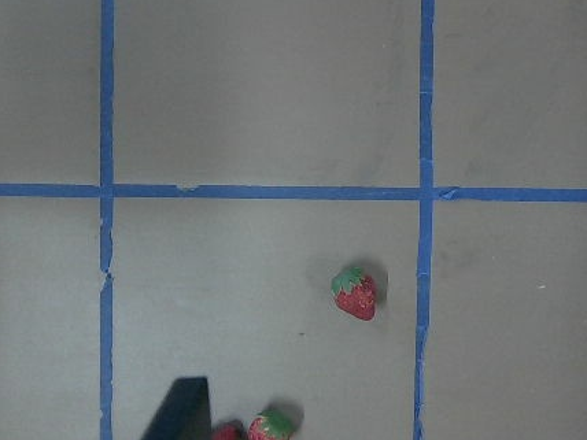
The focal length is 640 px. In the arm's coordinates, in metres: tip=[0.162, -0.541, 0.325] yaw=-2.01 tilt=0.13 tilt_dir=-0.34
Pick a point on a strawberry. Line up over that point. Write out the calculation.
Strawberry: pixel (354, 288)
Spot straight below the gripper: (379, 247)
Offset right in the image ≈ -0.019 m
Offset up in the image ≈ -0.026 m
Image right, in the arm's axes = (cos(yaw), sin(yaw)) = (cos(-2.01), sin(-2.01)) = (-0.425, -0.905)
Image up, in the arm's axes = (-sin(yaw), cos(yaw)) = (0.905, -0.425)
Move = offset right × image right + offset up × image up = -0.019 × (-0.425, -0.905) + (-0.026) × (0.905, -0.425) = (-0.015, 0.028) m
Target = tip + move = (0.162, -0.541) + (-0.015, 0.028) = (0.147, -0.513) m
Distance to move = √((-0.015)² + 0.028²) = 0.032 m
Lined up already (within 0.02 m)? 0.032 ≥ 0.02, so no
